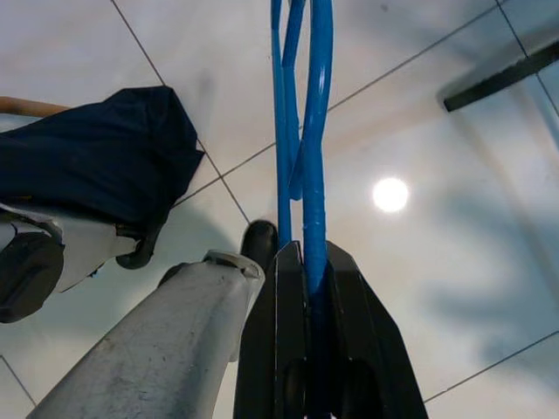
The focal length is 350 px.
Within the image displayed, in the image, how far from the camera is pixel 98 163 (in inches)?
19.58

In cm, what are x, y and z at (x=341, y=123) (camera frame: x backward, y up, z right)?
(-66.2, 15.7, 11.4)

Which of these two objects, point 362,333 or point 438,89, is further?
point 438,89

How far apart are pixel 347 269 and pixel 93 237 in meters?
0.446

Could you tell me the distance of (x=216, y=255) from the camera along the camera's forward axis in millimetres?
341

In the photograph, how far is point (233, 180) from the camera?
67.8 cm

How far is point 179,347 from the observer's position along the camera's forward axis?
17.3cm

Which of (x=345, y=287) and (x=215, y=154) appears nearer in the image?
(x=345, y=287)

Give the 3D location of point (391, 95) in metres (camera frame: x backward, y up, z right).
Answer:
(-0.658, 0.209, 0.207)

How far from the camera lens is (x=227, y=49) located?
0.665m

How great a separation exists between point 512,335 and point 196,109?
75.7 centimetres

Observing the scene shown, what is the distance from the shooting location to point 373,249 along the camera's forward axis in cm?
67.3

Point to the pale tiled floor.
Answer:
(454, 262)

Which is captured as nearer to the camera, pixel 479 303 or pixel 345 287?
pixel 345 287

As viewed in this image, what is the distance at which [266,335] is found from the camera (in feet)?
0.225

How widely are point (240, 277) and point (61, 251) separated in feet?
0.642

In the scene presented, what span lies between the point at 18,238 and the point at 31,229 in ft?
0.066

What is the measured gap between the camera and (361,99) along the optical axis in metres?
0.659
